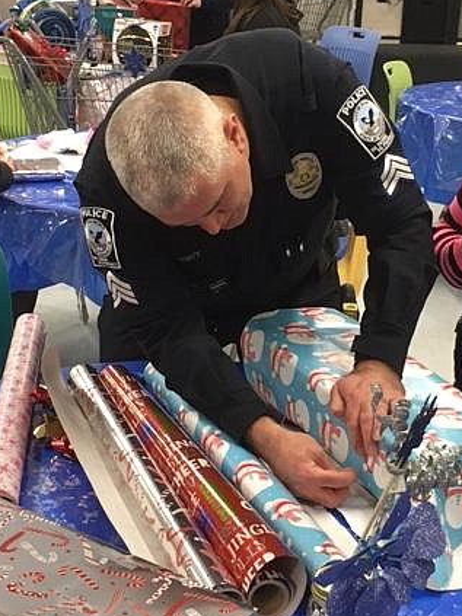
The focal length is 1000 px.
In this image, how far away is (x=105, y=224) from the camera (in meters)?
1.62

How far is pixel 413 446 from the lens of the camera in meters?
0.95

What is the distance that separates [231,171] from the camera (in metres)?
1.46

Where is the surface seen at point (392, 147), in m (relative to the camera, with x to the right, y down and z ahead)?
(0.28, -0.28, 1.76)

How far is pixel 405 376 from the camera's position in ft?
5.02

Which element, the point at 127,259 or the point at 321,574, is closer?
the point at 321,574

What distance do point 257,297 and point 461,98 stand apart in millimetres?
2987

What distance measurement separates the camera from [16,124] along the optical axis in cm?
380

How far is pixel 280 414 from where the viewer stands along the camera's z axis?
1.56 meters

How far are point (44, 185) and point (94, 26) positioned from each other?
0.60m

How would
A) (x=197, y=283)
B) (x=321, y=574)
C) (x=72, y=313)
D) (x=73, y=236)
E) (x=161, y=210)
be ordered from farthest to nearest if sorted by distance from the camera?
1. (x=72, y=313)
2. (x=73, y=236)
3. (x=197, y=283)
4. (x=161, y=210)
5. (x=321, y=574)

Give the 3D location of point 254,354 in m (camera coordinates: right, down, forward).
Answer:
(0.04, 0.08, 1.65)

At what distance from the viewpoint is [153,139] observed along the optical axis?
139 cm

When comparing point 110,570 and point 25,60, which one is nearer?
point 110,570

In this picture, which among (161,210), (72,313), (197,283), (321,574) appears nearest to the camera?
(321,574)

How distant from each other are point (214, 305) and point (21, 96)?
1.88 m

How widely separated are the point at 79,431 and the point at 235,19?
10.2 feet

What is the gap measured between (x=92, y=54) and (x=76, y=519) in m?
2.12

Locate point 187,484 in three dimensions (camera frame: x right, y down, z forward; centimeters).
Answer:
(-6, 23, 131)

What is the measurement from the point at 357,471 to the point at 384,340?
0.76 ft

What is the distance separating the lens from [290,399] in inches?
60.6

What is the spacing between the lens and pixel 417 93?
4.56 metres
